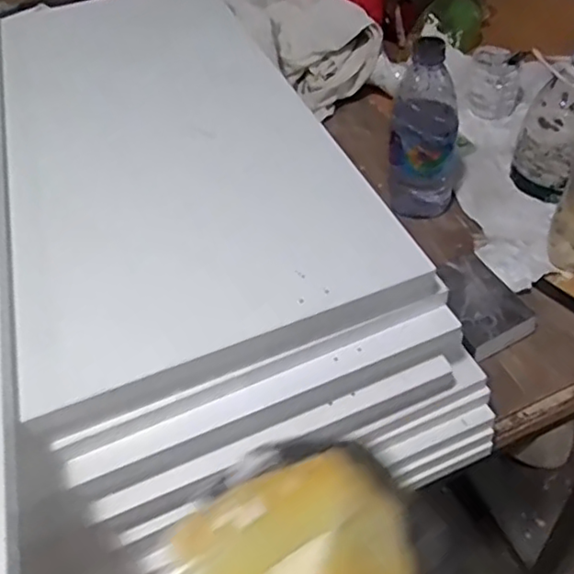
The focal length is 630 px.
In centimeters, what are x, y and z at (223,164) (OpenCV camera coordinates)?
(-5.1, -10.0, 51.3)

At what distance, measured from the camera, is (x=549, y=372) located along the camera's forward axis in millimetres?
535

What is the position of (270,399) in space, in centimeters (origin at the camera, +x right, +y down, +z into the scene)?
(-1.0, 7.3, 41.4)

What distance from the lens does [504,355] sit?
1.785 feet

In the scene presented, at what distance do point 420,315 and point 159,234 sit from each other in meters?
0.210

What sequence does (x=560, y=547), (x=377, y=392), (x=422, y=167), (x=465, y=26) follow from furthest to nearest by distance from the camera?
(x=560, y=547) > (x=465, y=26) > (x=422, y=167) > (x=377, y=392)

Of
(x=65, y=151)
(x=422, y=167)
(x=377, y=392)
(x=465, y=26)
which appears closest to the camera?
(x=377, y=392)

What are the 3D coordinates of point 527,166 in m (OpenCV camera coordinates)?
(0.267, -0.134, 0.674)

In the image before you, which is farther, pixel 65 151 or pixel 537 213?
pixel 537 213

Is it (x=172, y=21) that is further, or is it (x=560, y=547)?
(x=560, y=547)

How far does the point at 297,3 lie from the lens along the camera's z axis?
32.69 inches

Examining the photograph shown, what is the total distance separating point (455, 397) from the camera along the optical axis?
0.457 m

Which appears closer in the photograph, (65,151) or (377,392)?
(377,392)

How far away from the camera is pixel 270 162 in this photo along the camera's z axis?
0.500 meters

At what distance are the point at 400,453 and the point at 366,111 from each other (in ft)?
1.703

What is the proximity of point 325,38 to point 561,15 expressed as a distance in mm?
388

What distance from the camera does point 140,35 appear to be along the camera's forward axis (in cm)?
65.0

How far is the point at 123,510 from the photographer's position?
0.393 m

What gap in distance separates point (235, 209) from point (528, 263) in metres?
0.314

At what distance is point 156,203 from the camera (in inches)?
19.94

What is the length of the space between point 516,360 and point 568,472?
2.934 ft

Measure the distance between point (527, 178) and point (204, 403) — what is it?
0.466m

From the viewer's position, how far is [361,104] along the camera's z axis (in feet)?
2.798
